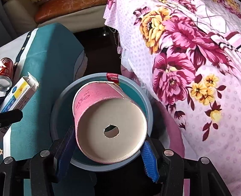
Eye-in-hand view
### How far is the pink paper cup @ (109,122) from me, looking through this camera?
93 mm

### Estimate the camera's range to the box @ (18,97).
142 mm

### Is the distance from the camera to the bin @ (58,107) smaller than the distance from the camera to point (129,151)?
nope

